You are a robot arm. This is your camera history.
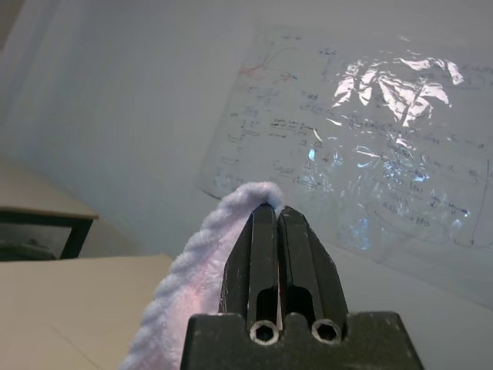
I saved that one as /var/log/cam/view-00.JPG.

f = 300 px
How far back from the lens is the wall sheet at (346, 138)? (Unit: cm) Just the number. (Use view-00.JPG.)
116
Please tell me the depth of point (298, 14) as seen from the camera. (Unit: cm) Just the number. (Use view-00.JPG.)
133
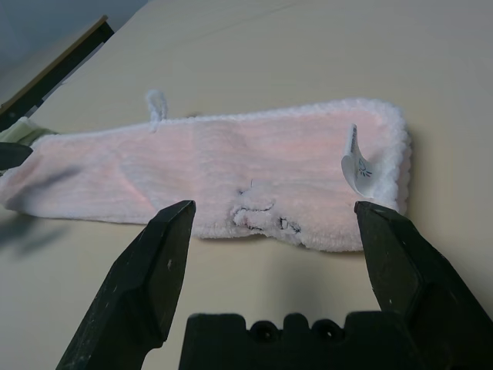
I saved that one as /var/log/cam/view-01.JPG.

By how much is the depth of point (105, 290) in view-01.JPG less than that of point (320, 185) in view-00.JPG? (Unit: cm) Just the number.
110
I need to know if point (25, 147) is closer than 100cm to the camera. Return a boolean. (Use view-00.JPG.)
false
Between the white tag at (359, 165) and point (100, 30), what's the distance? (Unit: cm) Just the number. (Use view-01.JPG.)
138
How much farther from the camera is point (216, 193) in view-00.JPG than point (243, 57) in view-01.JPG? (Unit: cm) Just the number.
97
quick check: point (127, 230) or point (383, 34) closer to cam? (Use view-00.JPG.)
point (383, 34)
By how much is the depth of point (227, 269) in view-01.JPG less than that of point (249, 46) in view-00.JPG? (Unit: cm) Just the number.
122
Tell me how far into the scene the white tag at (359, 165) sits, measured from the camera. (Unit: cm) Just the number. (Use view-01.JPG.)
15
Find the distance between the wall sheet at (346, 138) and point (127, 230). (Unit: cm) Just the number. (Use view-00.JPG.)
113
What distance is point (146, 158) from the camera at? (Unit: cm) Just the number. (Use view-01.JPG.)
30
